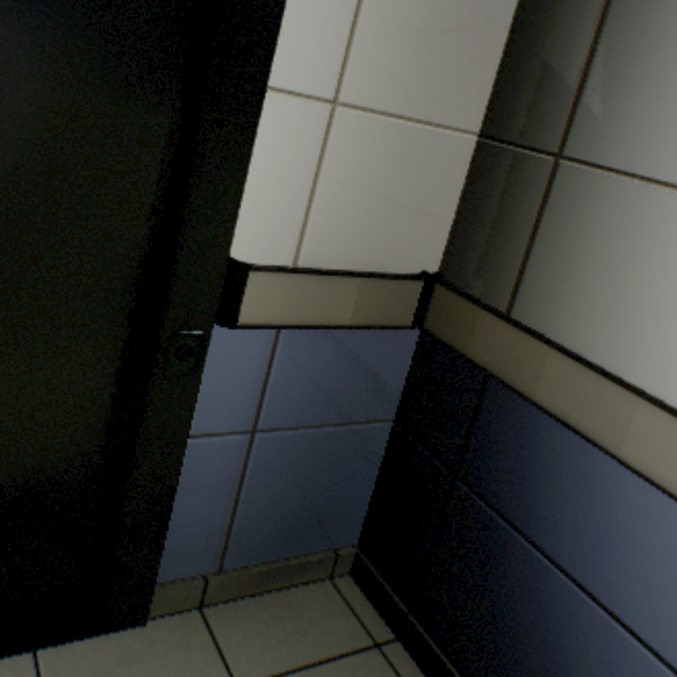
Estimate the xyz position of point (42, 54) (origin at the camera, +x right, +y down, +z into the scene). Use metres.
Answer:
(-0.67, -0.64, 1.35)

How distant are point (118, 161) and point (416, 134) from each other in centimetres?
87

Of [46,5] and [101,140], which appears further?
[101,140]

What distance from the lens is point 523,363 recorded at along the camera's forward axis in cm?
188

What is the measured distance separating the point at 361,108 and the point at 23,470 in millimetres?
1352

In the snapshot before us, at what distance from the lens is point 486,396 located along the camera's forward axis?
2053 mm

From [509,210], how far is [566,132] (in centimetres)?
28

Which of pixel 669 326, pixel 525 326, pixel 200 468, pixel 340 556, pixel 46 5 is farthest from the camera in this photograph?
pixel 340 556

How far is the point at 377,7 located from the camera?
1.63 meters

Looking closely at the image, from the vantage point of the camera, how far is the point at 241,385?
195 cm

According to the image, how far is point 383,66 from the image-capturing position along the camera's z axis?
1.73 metres

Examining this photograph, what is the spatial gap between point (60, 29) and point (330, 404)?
4.46ft

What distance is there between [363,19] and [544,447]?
4.06 ft

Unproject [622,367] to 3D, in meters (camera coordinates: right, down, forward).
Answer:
(0.68, 0.05, 1.71)

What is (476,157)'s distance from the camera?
203 centimetres

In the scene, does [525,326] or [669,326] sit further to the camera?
[525,326]

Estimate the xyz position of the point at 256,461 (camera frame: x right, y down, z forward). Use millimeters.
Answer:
(-263, 361, 2116)

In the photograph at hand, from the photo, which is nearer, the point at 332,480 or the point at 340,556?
the point at 332,480

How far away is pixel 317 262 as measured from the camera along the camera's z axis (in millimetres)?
1903

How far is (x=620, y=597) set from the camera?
176 centimetres

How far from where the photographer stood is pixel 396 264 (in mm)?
2075

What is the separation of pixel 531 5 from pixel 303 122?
790 millimetres

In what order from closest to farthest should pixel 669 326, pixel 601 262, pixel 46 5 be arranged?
pixel 46 5 < pixel 669 326 < pixel 601 262
